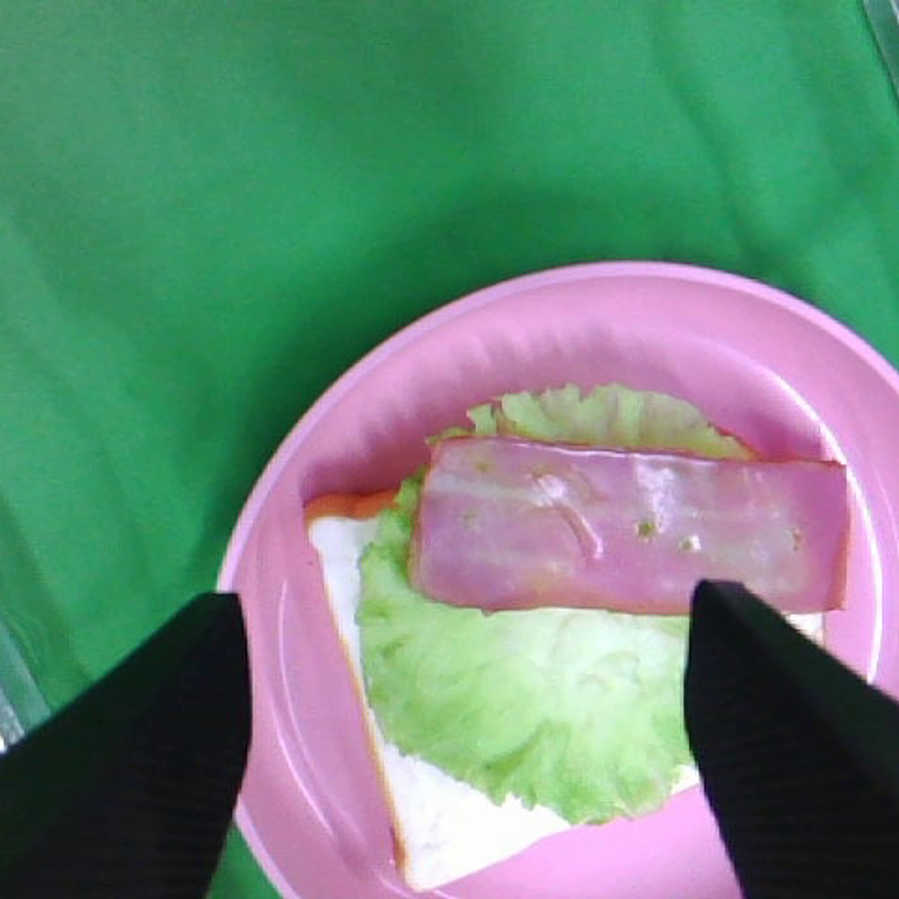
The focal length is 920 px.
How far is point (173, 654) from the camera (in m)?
0.098
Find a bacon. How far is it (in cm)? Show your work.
Position in the image: (527, 525)
Endpoints: (624, 611), (635, 452)
Apparent size = √((635 - 624)² + (611 - 452)²) = 159 px
Actual size ≈ 4.2 cm
Depth = focal length × actual size / apparent size = 920 × 4.2 / 159 = 24.3 cm
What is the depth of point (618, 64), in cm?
25.5
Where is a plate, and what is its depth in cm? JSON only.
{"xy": [772, 369], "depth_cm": 25.7}
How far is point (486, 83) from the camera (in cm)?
25.0
